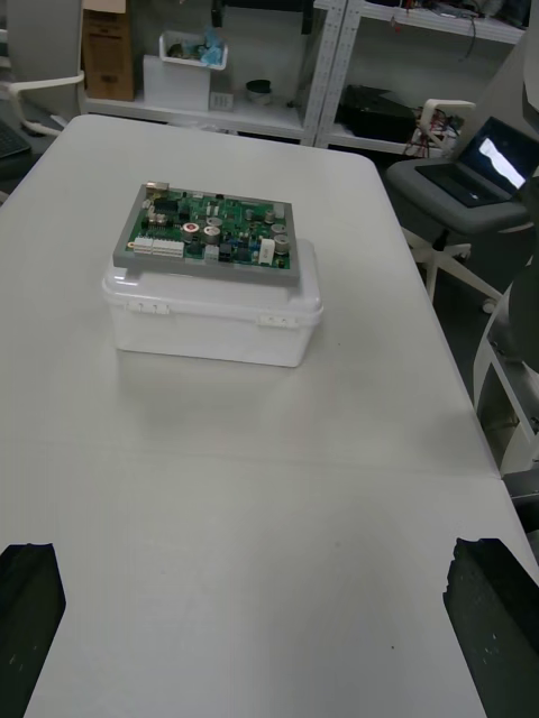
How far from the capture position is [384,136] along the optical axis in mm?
2770

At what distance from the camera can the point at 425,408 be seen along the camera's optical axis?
0.565 metres

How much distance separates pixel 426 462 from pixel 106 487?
1.148ft

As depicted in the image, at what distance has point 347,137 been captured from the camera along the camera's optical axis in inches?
109.54

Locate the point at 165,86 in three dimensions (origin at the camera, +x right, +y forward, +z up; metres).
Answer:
(-0.597, 2.606, 1.619)

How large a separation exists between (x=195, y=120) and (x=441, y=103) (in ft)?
5.145

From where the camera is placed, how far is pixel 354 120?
2735mm

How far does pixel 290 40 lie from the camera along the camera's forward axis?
8.992ft

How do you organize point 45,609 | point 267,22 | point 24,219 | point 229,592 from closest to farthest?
1. point 45,609
2. point 229,592
3. point 24,219
4. point 267,22

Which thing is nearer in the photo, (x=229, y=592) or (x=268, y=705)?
(x=268, y=705)

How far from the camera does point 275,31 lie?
269.7cm

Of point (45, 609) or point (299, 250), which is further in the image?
point (299, 250)

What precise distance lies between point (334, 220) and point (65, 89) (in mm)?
1037

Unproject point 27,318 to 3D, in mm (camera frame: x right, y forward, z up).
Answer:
(-311, 572, 51)

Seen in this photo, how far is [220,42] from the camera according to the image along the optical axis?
2503 millimetres

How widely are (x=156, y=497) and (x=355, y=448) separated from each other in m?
0.225

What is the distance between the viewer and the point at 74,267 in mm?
656

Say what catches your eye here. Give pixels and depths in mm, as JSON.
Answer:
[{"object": "board", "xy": [207, 230], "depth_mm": 479}]
